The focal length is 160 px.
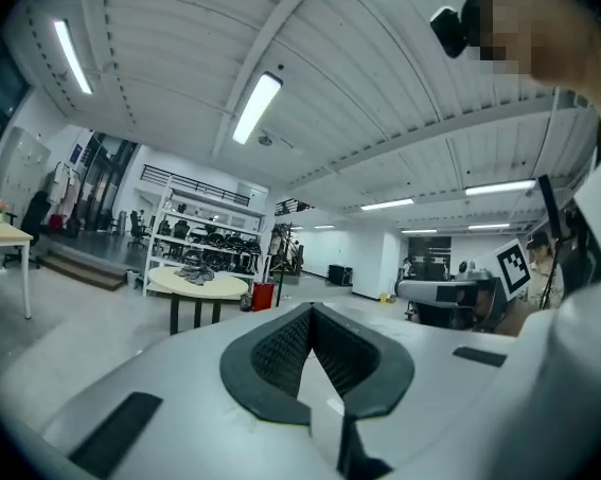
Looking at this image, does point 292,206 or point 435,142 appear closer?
point 435,142

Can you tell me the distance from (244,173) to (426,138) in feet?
11.256

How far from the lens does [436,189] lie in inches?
101.92

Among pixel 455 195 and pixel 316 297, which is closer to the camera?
pixel 455 195

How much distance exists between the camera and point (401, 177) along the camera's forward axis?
2582 millimetres

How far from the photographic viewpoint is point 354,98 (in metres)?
1.304

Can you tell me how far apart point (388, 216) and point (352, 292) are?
3.033 metres

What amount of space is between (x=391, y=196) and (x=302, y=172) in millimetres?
2217

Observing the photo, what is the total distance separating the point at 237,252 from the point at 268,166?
6.356ft

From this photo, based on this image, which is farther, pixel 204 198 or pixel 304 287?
pixel 304 287

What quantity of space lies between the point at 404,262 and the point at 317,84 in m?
6.226

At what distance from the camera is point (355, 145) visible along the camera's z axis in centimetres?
209.5

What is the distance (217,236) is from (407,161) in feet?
11.525

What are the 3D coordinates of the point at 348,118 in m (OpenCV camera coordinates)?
(0.584, -1.514, 1.618)

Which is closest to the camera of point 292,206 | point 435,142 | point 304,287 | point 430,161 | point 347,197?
point 435,142

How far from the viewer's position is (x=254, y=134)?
2.220 m

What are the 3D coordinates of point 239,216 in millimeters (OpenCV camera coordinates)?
(-3322, -1230, 8290)

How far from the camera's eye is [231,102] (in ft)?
4.479

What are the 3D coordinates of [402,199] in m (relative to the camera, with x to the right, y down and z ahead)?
(1.988, -0.769, 2.726)

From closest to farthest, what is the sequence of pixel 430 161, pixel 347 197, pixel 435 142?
pixel 435 142 < pixel 430 161 < pixel 347 197

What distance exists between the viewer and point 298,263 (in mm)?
6149

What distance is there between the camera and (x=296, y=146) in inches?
80.20

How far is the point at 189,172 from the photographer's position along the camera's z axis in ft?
21.747
